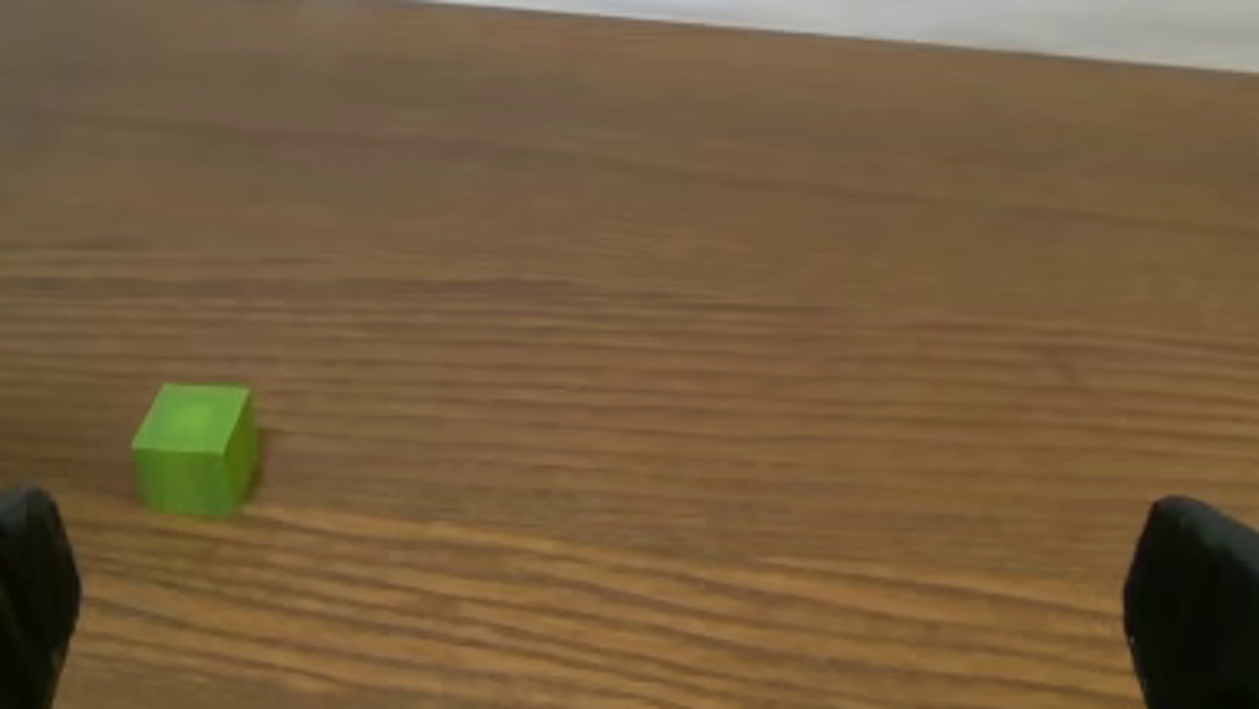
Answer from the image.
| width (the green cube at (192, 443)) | 0.034 metres |
